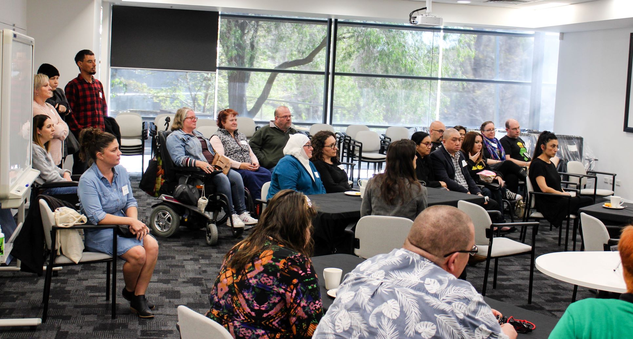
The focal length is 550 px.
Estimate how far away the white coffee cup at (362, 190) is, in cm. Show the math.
Edge pixels: (367, 179), (361, 198)
Real size ≈ 16.4 cm
Size in pixels = √((367 - 361)² + (198 - 179)²) = 20 px
Distance from the camera = focal length · real size / size in pixels = 550 · 16.4 / 20 = 451.0 cm
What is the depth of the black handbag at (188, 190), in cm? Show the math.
Edge pixels: (189, 175), (177, 199)
Real size ≈ 26.8 cm
Size in pixels = √((189 - 177)² + (199 - 175)²) = 27 px
Distance from the camera = focal length · real size / size in pixels = 550 · 26.8 / 27 = 545.9 cm
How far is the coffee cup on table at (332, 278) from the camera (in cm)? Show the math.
Edge pixels: (332, 267), (332, 289)
Real size ≈ 9.1 cm
Size in pixels = 289 - 267 = 22 px
Distance from the camera = focal length · real size / size in pixels = 550 · 9.1 / 22 = 227.5 cm
